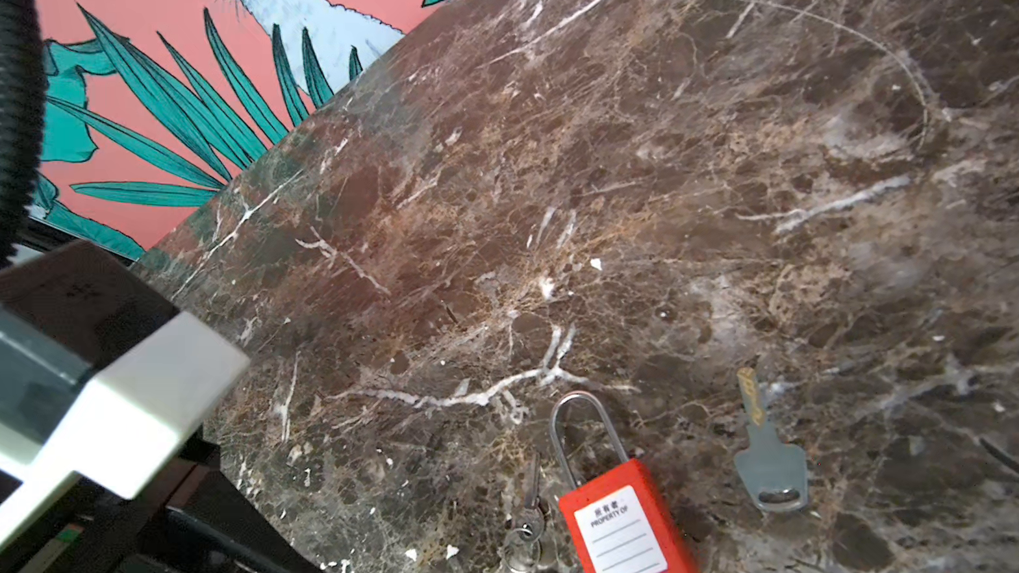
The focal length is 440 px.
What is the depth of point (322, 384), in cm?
33.5
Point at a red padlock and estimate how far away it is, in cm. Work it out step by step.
Pixel: (638, 564)
Opposite edges: (563, 516), (651, 479)
Span in the image = sqrt((651 - 563)^2 + (516 - 479)^2) = 95 px
Real span ≈ 3.9 cm
Depth = focal length * real span / span in the image = 440 * 3.9 / 95 = 18.1 cm
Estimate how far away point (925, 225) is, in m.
0.166
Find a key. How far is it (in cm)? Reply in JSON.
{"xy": [772, 466], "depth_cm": 16.6}
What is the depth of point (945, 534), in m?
0.139
